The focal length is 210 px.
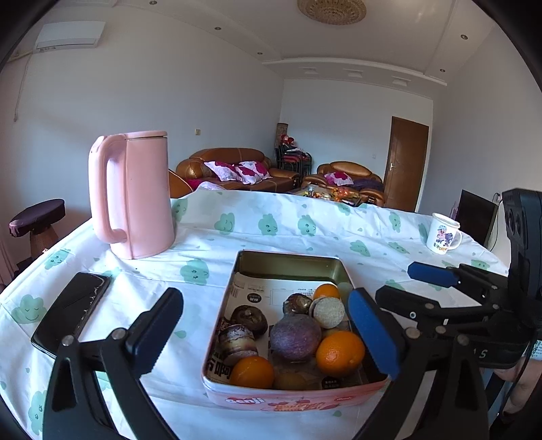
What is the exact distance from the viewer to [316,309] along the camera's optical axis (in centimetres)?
19.8

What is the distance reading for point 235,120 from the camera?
3.254 m

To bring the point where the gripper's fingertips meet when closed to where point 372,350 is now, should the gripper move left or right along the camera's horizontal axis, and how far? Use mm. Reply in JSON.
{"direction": "right", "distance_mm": 50}

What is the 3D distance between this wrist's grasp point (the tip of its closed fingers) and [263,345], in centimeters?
10.6

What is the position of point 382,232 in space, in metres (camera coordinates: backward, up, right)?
(-0.505, -0.002, 0.325)

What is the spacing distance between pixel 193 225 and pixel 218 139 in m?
3.080

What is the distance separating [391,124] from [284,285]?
15.438ft

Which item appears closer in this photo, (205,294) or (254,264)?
(205,294)

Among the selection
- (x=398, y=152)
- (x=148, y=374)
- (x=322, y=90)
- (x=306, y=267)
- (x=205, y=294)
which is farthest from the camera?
(x=322, y=90)

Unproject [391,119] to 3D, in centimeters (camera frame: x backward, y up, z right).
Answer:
(-333.7, 238.3, 268.7)

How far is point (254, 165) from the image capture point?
320.4 centimetres

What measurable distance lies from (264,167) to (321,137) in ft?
6.056

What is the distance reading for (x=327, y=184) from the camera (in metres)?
3.444

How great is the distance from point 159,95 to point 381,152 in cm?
417.5

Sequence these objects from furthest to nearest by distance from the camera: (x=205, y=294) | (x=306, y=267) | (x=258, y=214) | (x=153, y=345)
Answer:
(x=258, y=214) → (x=306, y=267) → (x=205, y=294) → (x=153, y=345)

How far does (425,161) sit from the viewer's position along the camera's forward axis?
10.617 feet

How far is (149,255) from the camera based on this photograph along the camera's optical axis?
1.062ft

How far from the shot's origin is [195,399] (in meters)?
0.126

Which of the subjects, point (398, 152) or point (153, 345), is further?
point (398, 152)

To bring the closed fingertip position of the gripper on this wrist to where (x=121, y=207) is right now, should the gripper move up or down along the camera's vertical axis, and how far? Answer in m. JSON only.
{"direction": "up", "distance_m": 0.074}

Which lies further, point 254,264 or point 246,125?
point 246,125

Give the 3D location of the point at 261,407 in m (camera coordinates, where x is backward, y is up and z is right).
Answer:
(-0.120, -0.139, -0.003)

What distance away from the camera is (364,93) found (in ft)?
11.151

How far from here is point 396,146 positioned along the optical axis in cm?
347.4

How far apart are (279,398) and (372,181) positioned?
3996 mm

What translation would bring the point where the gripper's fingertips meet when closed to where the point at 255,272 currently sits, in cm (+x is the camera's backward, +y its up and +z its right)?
(-17.9, -2.7, -1.3)

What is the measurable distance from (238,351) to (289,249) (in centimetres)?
26.6
